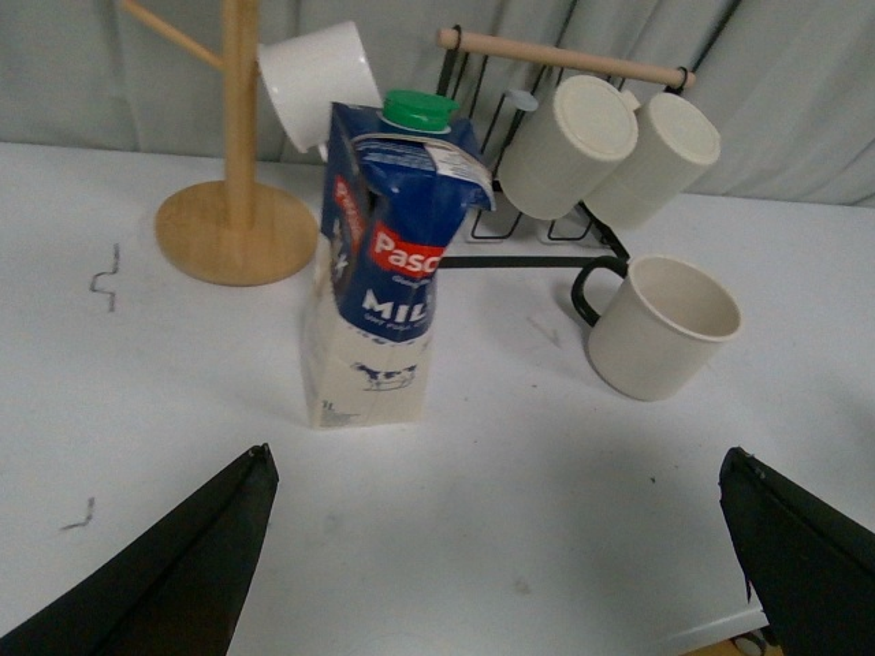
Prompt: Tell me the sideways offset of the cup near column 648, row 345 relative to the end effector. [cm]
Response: 14 to the right

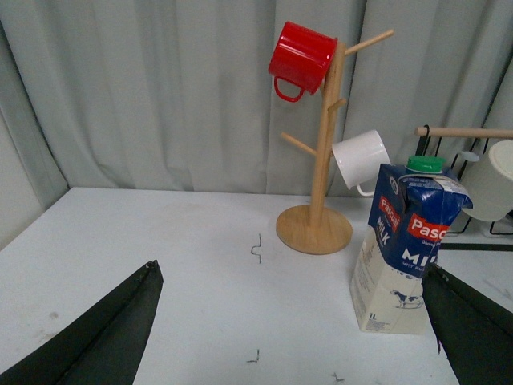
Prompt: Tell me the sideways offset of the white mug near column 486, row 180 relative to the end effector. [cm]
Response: 30 to the right

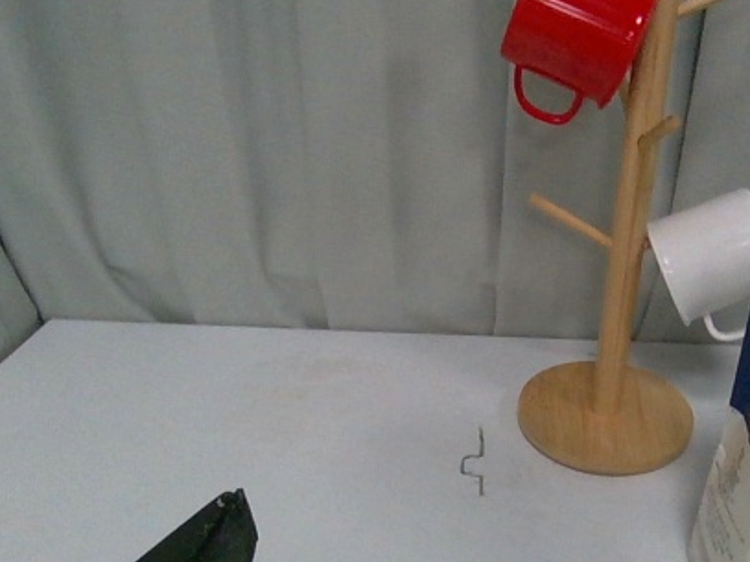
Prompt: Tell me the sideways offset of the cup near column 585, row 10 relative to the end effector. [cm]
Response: 5 to the right

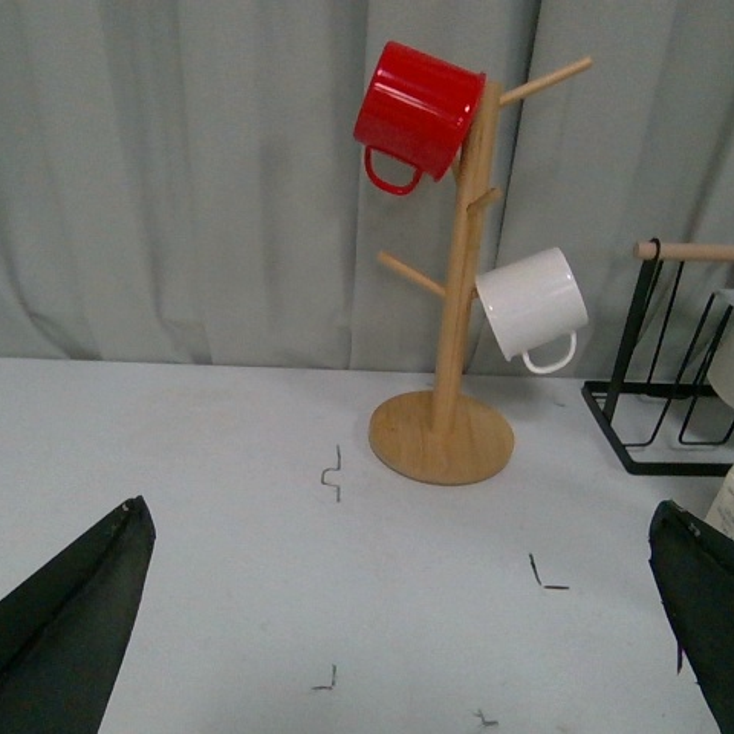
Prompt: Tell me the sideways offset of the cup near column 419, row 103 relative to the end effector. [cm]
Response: 4 to the right

